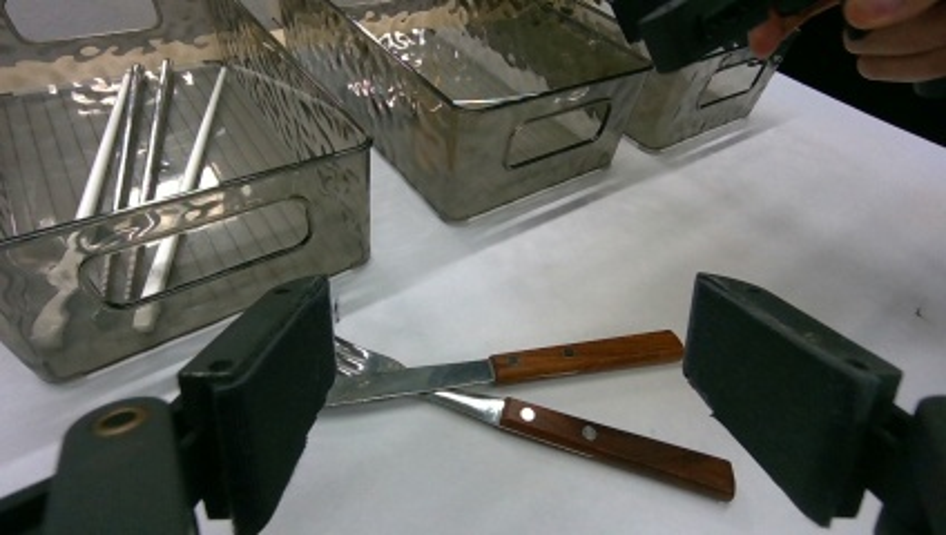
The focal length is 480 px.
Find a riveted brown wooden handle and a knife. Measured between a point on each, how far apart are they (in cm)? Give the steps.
Riveted brown wooden handle: at (679, 464), depth: about 19.5 cm
Knife: at (652, 348), depth: about 23.3 cm
Gap in the image plane: about 4.1 cm
Depth gap = 23.3 - 19.5 = 3.8 cm
Straight-line distance = sqrt(gap in the image plane^2 + depth gap^2) = sqrt(4.1^2 + 3.8^2) = 5.6 cm
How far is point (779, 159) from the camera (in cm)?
39.8
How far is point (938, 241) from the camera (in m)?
0.344
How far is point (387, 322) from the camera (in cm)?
23.8
